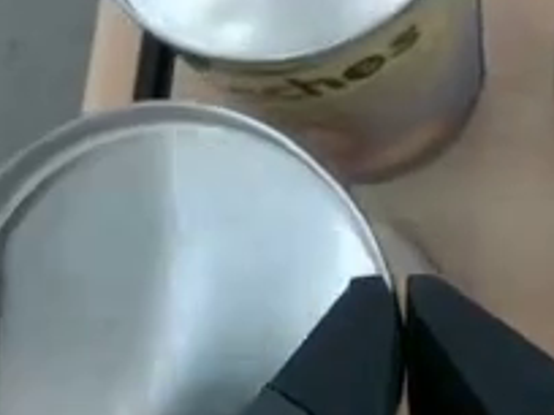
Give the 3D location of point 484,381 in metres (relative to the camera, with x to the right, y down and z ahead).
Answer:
(0.018, 0.015, 0.076)

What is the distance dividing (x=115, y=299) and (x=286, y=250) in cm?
2.7

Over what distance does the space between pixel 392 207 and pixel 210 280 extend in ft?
0.356

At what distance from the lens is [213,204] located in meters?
0.124

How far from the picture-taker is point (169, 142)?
4.97 inches

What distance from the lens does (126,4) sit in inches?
5.54

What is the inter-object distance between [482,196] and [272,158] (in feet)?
0.367

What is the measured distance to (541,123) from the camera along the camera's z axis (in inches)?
8.67

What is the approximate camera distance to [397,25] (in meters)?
0.137

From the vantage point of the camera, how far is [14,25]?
1207 mm

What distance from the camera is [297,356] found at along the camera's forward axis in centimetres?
8.2

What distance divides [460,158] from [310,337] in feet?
0.476

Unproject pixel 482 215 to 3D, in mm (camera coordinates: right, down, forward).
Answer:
(52, 2, 220)

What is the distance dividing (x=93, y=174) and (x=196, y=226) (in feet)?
0.058

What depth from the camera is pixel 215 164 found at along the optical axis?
0.408 feet

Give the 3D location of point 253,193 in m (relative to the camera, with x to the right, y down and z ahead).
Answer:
(-0.003, -0.002, 0.123)

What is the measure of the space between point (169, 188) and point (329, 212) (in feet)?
0.078

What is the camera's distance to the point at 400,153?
0.202 m
